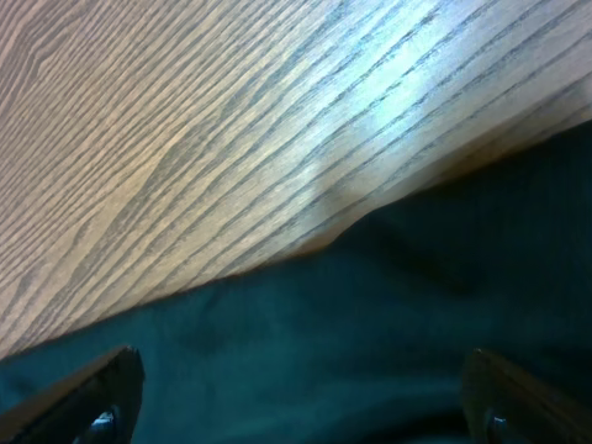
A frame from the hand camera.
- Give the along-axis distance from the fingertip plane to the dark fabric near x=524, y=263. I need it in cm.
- Around 6.6 centimeters.
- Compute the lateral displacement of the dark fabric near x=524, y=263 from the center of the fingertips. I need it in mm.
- 89 millimeters right.
